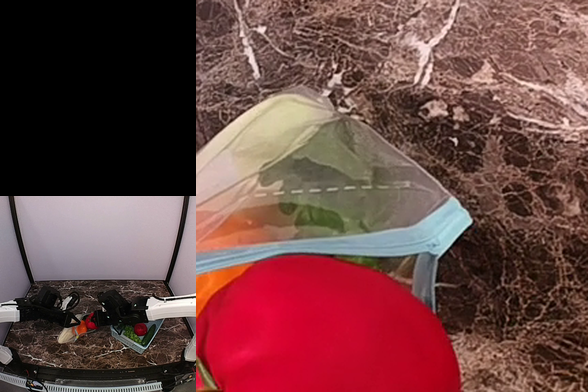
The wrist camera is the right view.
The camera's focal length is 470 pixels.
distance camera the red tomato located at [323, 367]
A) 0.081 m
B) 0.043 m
A) 0.081 m
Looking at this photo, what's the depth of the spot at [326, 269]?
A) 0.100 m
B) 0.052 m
A) 0.100 m
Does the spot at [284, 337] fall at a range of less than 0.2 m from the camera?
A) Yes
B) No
A) Yes
